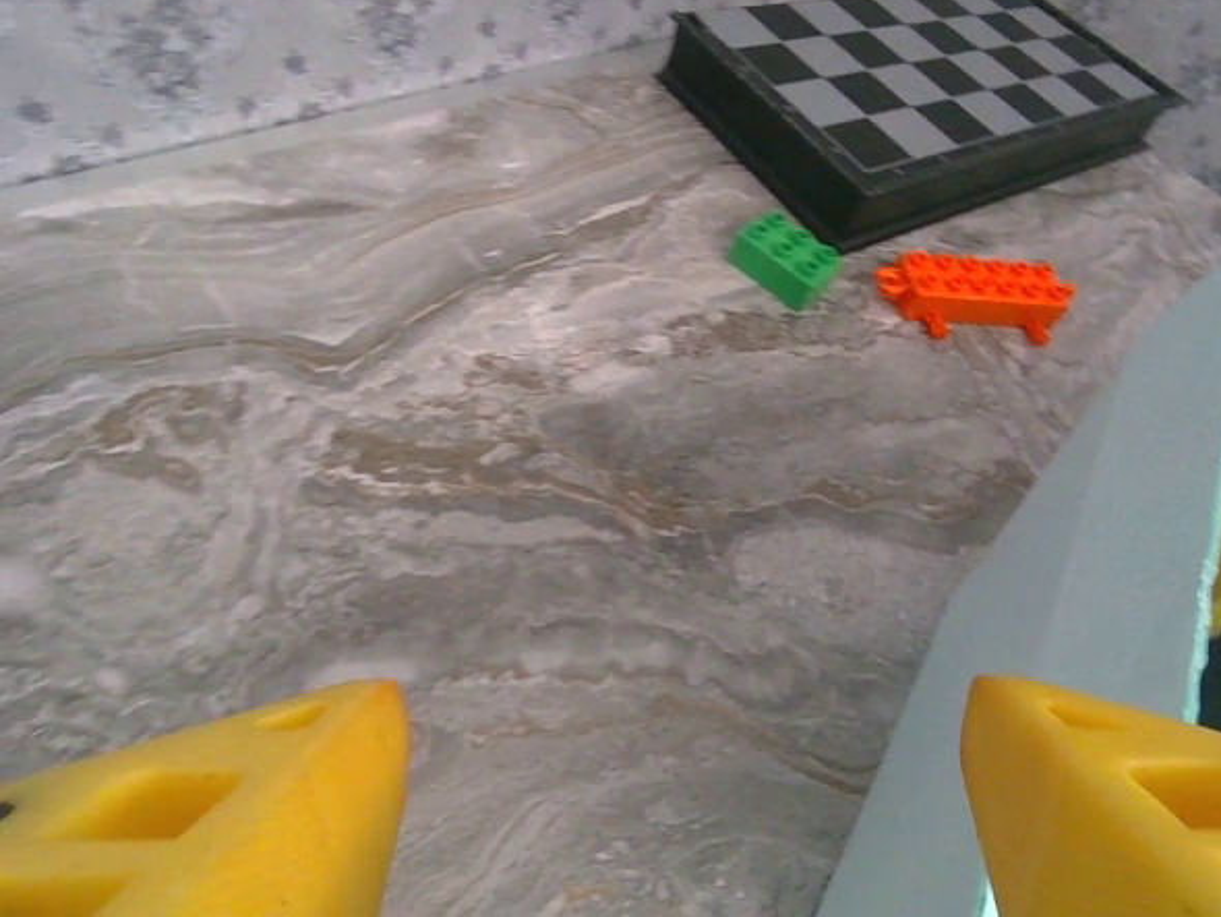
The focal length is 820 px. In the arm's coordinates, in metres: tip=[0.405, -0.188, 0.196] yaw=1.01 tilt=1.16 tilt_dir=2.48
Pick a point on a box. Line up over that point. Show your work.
Box: at (1097, 586)
Spot straight below the gripper: below the image
Gap right in the image ≈ 0.094 m
Gap up in the image ≈ 0.046 m
Image right, in the arm's axes = (cos(yaw), sin(yaw)) = (cos(1.01), sin(1.01)) = (0.532, 0.847)
Image up, in the arm's axes = (-sin(yaw), cos(yaw)) = (-0.847, 0.532)
Move = gap right × image right + gap up × image up = 0.094 × (0.532, 0.847) + 0.046 × (-0.847, 0.532) = (0.011, 0.104) m
Target = tip + move = (0.405, -0.188) + (0.011, 0.104) = (0.416, -0.084) m
Length of the move = √(0.011² + 0.104²) = 0.105 m
Lined up to begin with (within 0.02 m)? 0.105 ≥ 0.02, so no
